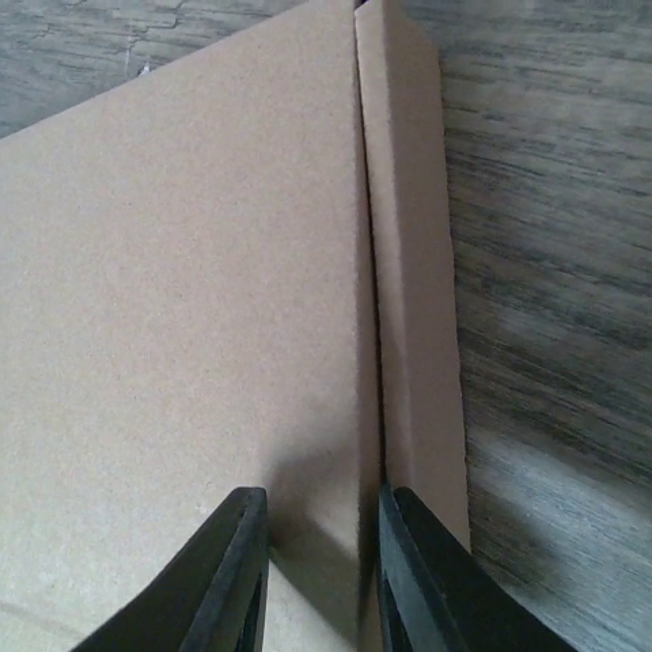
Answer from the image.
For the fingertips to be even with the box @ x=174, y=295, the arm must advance 30 mm.
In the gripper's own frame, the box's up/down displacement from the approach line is 31 mm up.
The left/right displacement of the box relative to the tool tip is 31 mm left.
